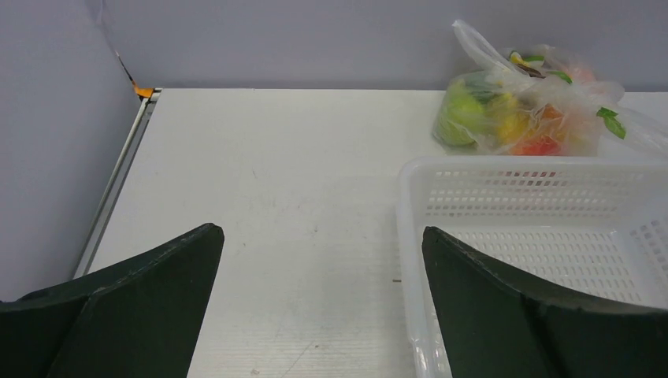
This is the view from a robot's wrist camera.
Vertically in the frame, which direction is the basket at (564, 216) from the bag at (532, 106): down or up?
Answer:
down
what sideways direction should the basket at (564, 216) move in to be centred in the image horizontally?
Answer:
left
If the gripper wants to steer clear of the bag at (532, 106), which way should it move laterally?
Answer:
left
